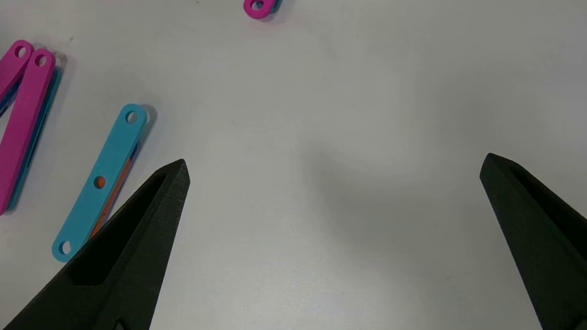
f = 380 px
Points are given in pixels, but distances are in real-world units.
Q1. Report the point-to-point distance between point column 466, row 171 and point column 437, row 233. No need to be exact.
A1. 4 centimetres

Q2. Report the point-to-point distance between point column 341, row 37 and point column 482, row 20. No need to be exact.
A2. 9 centimetres

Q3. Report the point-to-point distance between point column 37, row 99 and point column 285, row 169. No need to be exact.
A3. 19 centimetres

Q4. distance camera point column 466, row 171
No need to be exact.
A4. 23 centimetres

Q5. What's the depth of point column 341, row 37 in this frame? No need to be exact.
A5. 26 centimetres

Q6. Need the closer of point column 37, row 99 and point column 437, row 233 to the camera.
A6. Point column 437, row 233

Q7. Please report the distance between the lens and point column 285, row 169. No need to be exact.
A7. 25 centimetres

